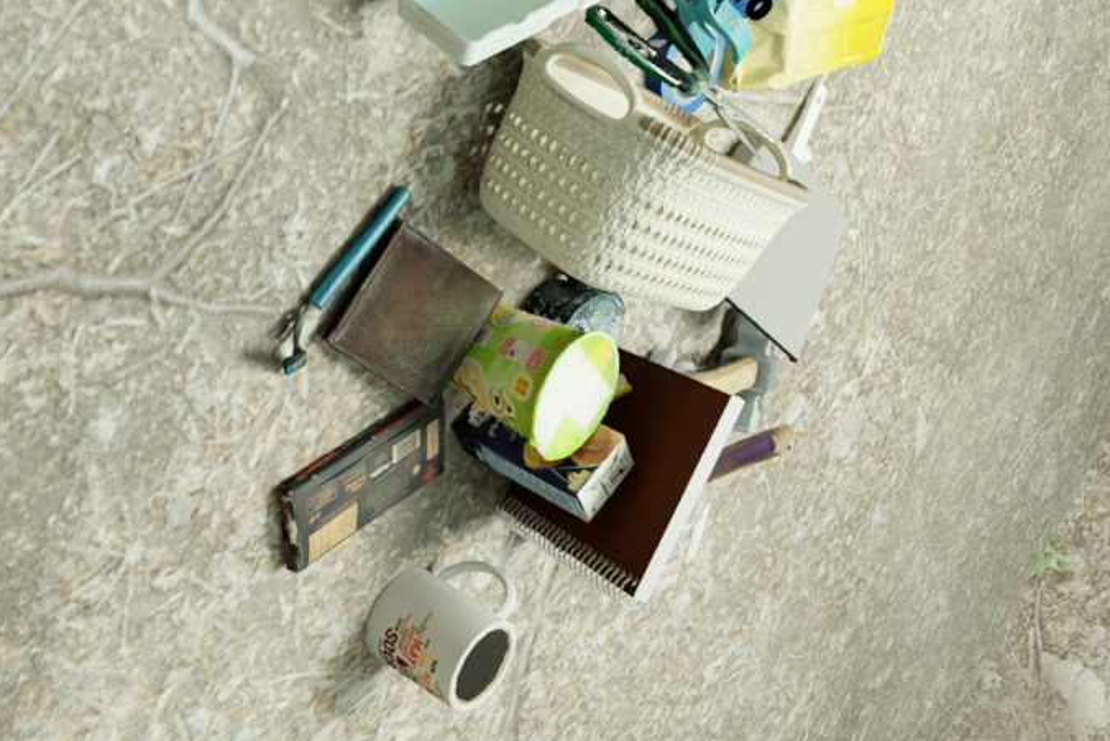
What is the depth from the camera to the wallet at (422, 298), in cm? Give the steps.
Edge pixels: (448, 252), (373, 374)
Real size across the line of sight ≈ 10.0 cm
Apparent size = √((448 - 373)² + (374 - 252)²) = 143 px
Focal length ≈ 1510 px
Depth = focal length × real size / apparent size = 1510 × 10.0 / 143 = 105.6 cm
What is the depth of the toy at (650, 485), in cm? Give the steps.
Edge pixels: (681, 373), (588, 547)
Real size across the line of sight ≈ 17.0 cm
Apparent size = √((681 - 588)² + (547 - 373)²) = 197 px
Depth = focal length × real size / apparent size = 1510 × 17.0 / 197 = 130.3 cm
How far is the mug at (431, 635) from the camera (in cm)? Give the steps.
Edge pixels: (365, 635), (515, 635)
Real size across the line of sight ≈ 11.6 cm
Apparent size = 515 - 365 = 150 px
Depth = focal length × real size / apparent size = 1510 × 11.6 / 150 = 116.8 cm
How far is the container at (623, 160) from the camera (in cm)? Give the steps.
Edge pixels: (508, 104), (752, 269)
Real size across the line of sight ≈ 21.5 cm
Apparent size = √((752 - 508)² + (269 - 104)²) = 295 px
Depth = focal length × real size / apparent size = 1510 × 21.5 / 295 = 110.1 cm
